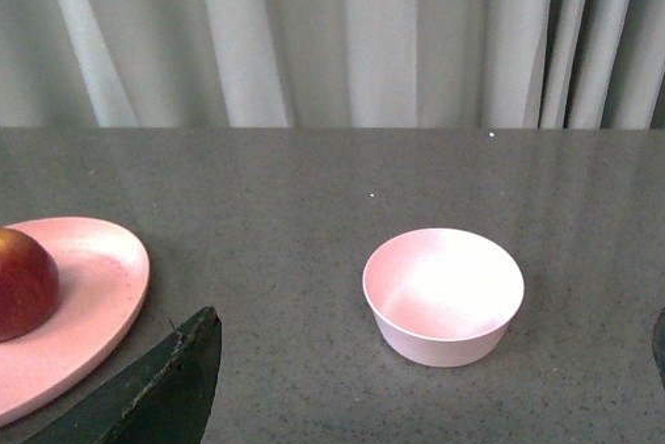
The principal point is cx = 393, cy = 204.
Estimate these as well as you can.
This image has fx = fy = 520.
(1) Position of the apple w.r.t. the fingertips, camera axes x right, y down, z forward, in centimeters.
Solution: (-29.0, 3.5, 27.9)
